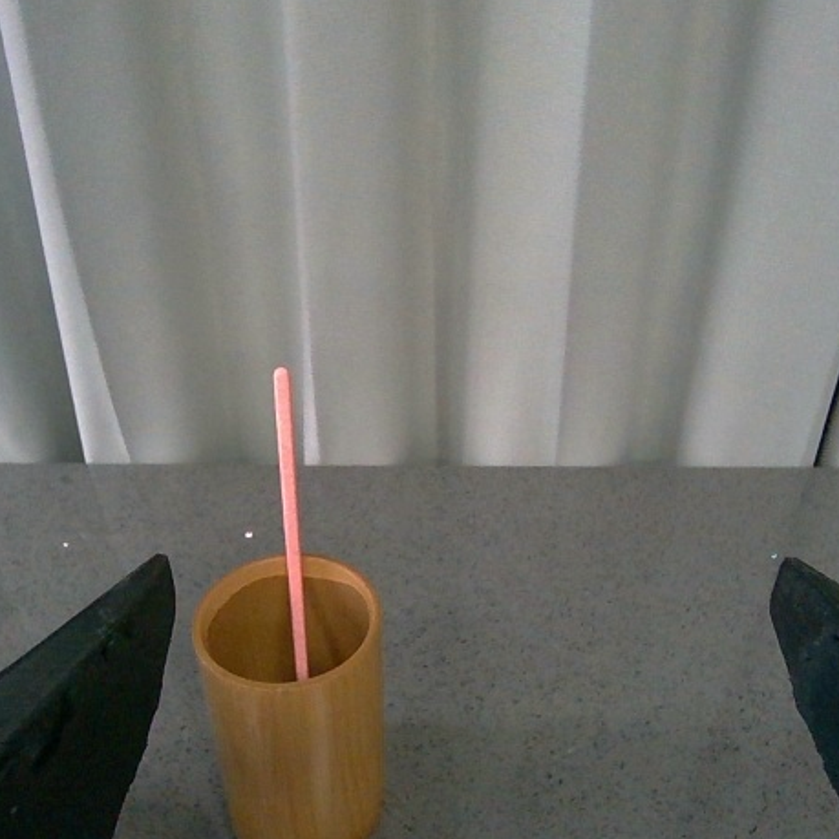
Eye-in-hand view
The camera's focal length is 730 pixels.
Query: Which way and how far, horizontally and vertically, to line the fingers up with the cup seen at column 298, row 743 in m?
Result: Left 0.049 meters, then down 0.195 meters.
Query: how far forward must the claw go to be level with the cup seen at column 298, row 743
Answer in m.
Result: 0.113 meters.
